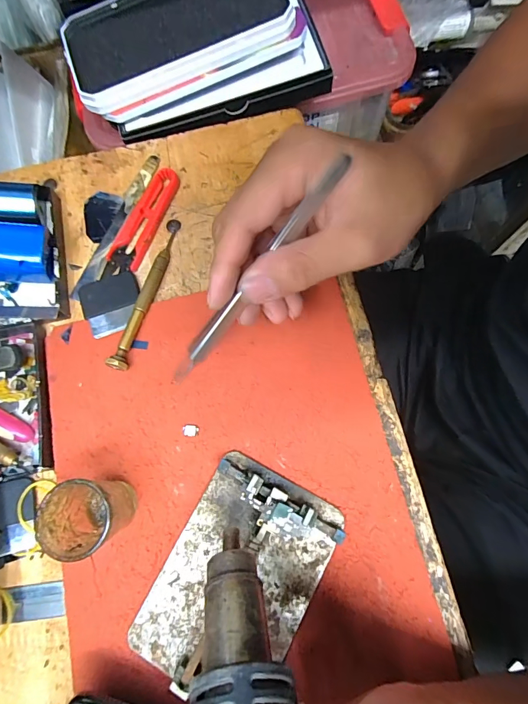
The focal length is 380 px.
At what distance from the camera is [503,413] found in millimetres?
354

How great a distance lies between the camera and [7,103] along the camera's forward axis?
0.378 metres

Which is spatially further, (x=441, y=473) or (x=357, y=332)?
(x=441, y=473)

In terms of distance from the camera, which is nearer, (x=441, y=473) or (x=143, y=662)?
(x=143, y=662)

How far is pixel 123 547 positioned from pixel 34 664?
7.7 cm

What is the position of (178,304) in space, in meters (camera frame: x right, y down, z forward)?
(-0.060, -0.033, 0.261)

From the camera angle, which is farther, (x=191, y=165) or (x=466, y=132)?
(x=191, y=165)

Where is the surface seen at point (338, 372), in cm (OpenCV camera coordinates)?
(4.9, 1.3, 24.4)

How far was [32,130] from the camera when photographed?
0.399 m

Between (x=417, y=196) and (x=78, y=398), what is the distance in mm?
234

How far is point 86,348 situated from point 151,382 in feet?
0.170

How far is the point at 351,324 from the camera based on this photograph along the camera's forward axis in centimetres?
25.6

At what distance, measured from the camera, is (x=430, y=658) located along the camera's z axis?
199mm

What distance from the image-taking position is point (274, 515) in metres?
0.206

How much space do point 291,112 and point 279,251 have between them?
0.606ft

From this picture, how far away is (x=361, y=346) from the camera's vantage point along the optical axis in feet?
0.826

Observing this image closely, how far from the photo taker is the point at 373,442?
231mm

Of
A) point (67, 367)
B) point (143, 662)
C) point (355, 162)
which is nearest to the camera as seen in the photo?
point (355, 162)

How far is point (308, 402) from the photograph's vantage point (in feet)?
0.784

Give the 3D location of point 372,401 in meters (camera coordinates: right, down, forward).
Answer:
(0.069, 0.032, 0.239)

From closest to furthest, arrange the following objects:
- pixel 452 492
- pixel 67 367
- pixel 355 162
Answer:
pixel 355 162
pixel 67 367
pixel 452 492

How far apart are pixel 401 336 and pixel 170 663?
35.3 cm

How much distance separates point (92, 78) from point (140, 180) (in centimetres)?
9.0
